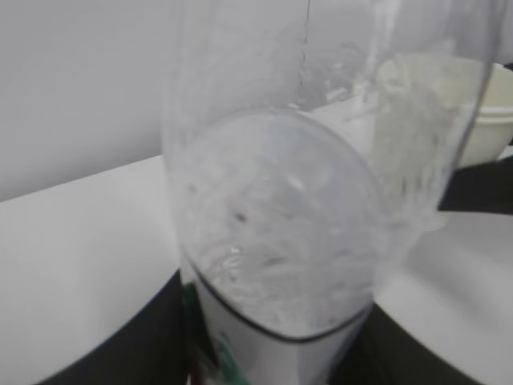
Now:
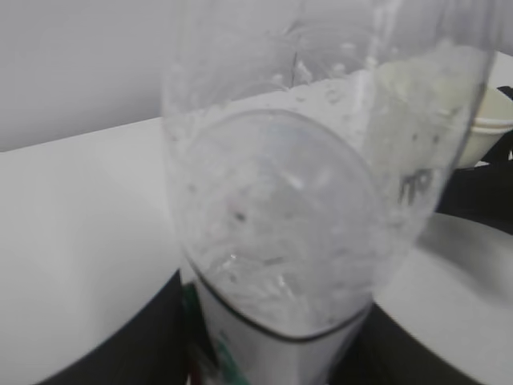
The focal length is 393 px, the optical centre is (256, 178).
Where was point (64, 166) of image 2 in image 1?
[89, 208]
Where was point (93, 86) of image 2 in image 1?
[112, 130]
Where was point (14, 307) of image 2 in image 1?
[53, 349]
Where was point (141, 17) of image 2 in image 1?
[154, 65]
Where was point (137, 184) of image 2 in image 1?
[155, 223]
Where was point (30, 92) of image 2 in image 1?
[56, 141]
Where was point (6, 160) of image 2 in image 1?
[36, 205]
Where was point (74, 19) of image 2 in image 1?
[94, 73]
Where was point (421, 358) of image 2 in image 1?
on the gripper
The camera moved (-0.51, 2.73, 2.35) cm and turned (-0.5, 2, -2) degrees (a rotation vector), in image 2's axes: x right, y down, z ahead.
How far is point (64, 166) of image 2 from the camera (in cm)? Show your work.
In image 1: (89, 208)
Lens distortion: small
Without the rotation = (89, 208) rotated by (0.5, -2, 2) degrees = (72, 199)
Parallax in y = 199 - 166 = 33 px
Pixels from centre = 199 - 178 = 21 px
Depth = (focal length × move down - pixels from centre × move ahead) / parallax = (393 × 2.73 - 21 × 2.35) / 33 = (1072.89 - 49.35) / 33 = 1023.54 / 33 = 31.0 cm
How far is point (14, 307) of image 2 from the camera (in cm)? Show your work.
In image 1: (53, 349)
Lens distortion: small
Without the rotation = (53, 349) rotated by (0.5, -2, 2) degrees = (30, 341)
Parallax in y = 341 - 307 = 34 px
Pixels from centre = 341 - 178 = 163 px
Depth = (focal length × move down - pixels from centre × move ahead) / parallax = (393 × 2.73 - 163 × 2.35) / 34 = (1072.89 - 383.05) / 34 = 689.84 / 34 = 20.3 cm
